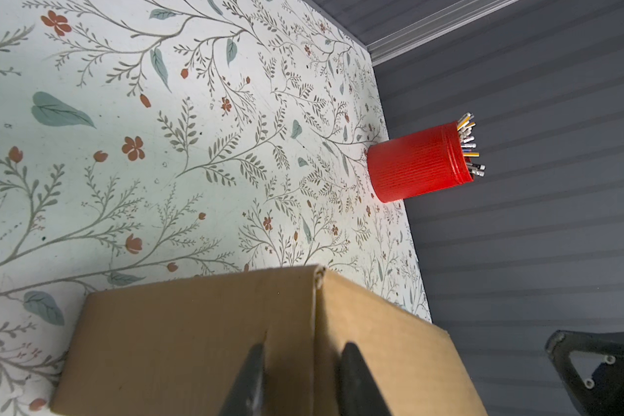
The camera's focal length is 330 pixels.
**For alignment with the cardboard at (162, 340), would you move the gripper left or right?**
Left.

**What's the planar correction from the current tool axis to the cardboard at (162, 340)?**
54 millimeters to the left, 25 millimeters down.

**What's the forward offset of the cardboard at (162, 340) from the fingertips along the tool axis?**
28 millimeters.

